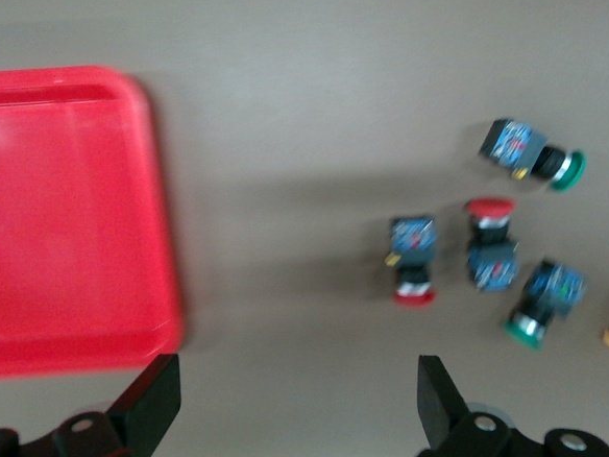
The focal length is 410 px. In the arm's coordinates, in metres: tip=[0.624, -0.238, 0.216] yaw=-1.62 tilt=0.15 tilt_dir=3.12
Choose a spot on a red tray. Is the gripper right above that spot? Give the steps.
Red tray: pixel (84, 292)
Where the gripper would land: (313, 224)
Gap right in the image ≈ -0.220 m
Gap up in the image ≈ -0.063 m
Image right, in the arm's axes = (cos(yaw), sin(yaw)) = (cos(-1.62), sin(-1.62)) = (-0.049, -0.999)
Image up, in the arm's axes = (-sin(yaw), cos(yaw)) = (0.999, -0.049)
Move = gap right × image right + gap up × image up = -0.220 × (-0.049, -0.999) + (-0.063) × (0.999, -0.049) = (-0.052, 0.223) m
New position = tip + move = (0.624, -0.238) + (-0.052, 0.223) = (0.572, -0.015) m
Length of the move = √((-0.052)² + 0.223²) = 0.229 m
Lined up (within 0.02 m)? 0.229 ≥ 0.02, so no
